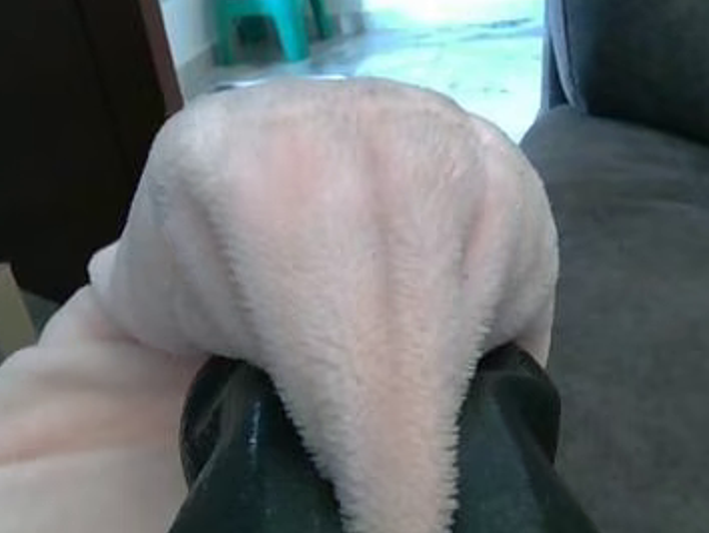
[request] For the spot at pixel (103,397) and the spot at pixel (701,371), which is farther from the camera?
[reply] spot at pixel (701,371)
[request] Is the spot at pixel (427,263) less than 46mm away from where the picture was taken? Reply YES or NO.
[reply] NO
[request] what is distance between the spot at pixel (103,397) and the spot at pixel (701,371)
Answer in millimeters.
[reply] 367
